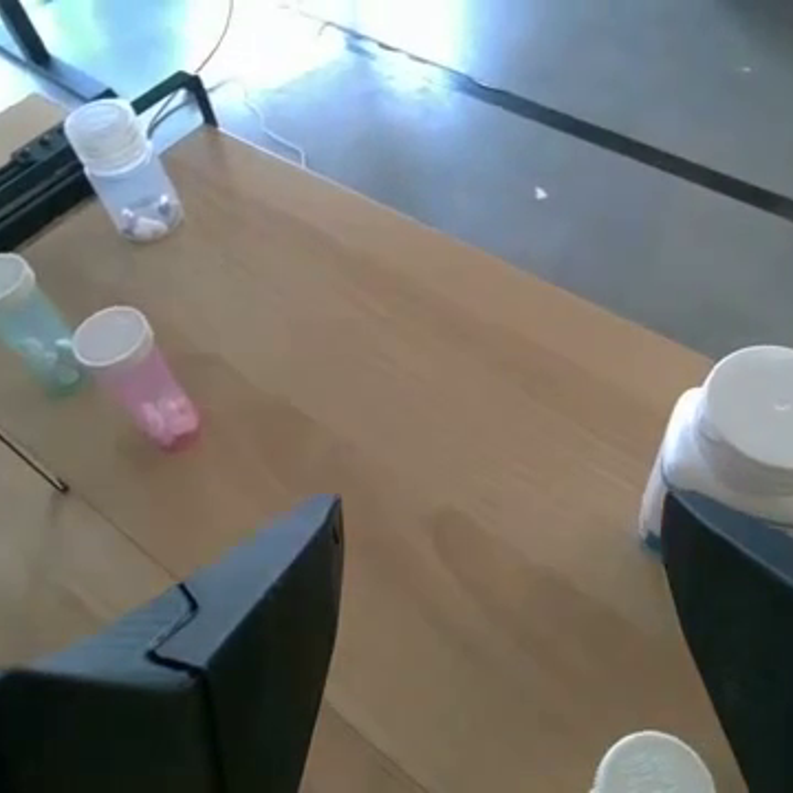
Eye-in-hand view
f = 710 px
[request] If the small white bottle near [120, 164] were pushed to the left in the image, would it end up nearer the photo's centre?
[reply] No.
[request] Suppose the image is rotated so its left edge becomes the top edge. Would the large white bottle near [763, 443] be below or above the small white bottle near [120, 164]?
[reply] Below.
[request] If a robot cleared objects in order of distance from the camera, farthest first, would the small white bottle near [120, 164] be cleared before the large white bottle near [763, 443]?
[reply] Yes.
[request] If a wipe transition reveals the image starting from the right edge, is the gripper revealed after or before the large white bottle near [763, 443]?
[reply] After.
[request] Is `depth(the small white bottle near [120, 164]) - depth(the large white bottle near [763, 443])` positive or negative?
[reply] Positive.
